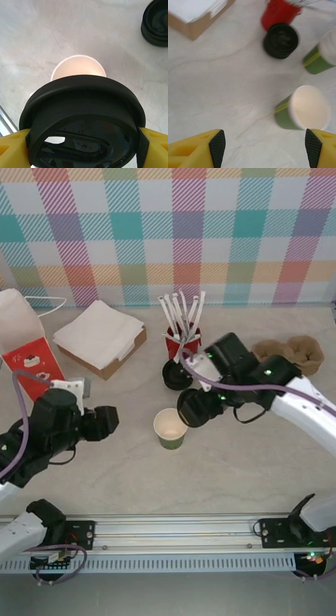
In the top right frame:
To point the jaws dead-on at the red cup at column 278, row 12, how much should they move horizontally and vertically in the end effector's frame? Use a full sentence.
Answer:
Move 0.038 m right and 0.085 m up to align with the red cup at column 278, row 12.
Does the TCP fall short of the red cup at column 278, row 12 after 0.17 m along its heading? (yes/no)
Answer:
Yes.
